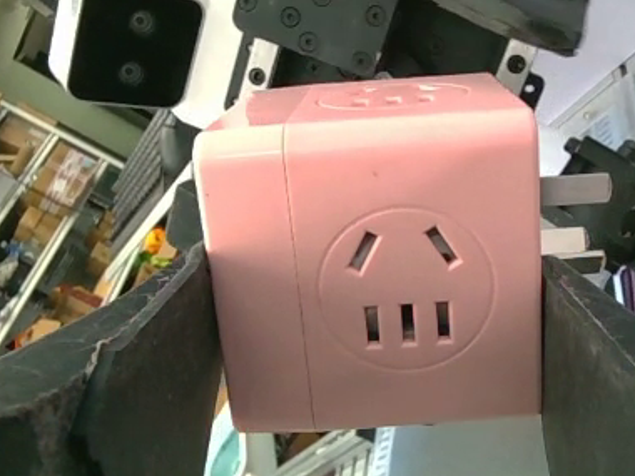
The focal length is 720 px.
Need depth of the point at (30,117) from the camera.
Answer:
455.0 cm
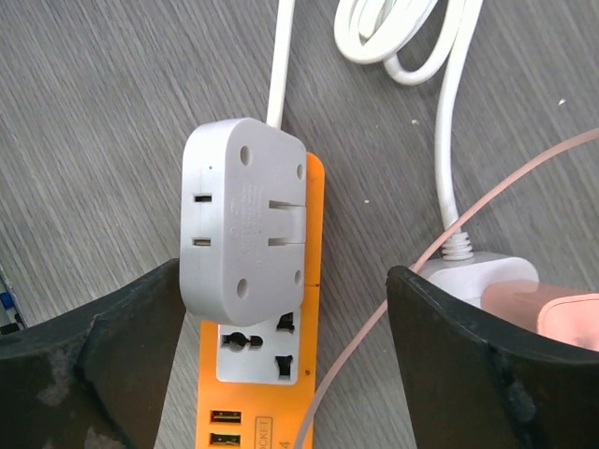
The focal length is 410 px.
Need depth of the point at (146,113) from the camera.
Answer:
19.9 cm
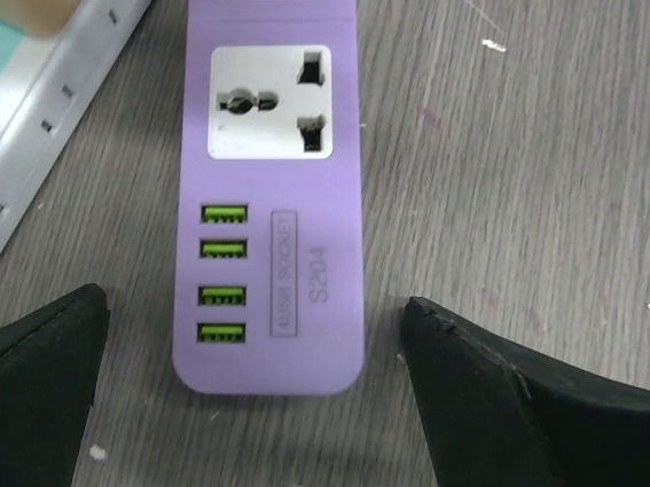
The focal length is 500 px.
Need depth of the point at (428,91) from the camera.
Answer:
17.3 cm
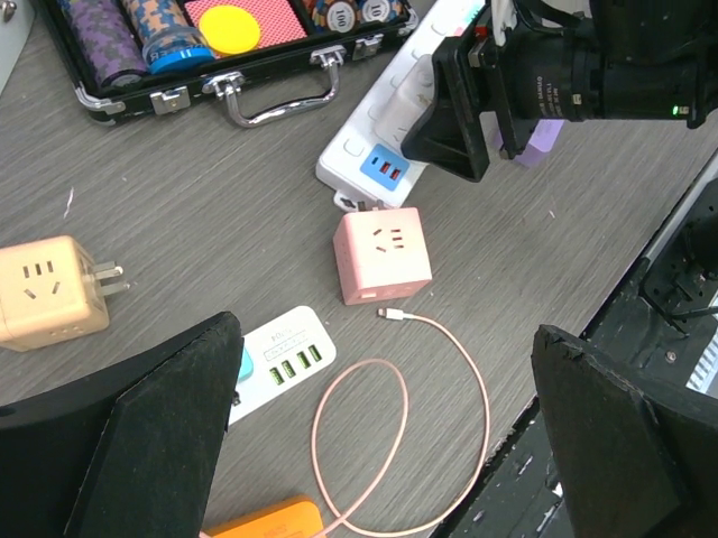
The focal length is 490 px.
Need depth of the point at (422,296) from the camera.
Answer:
42.0 cm
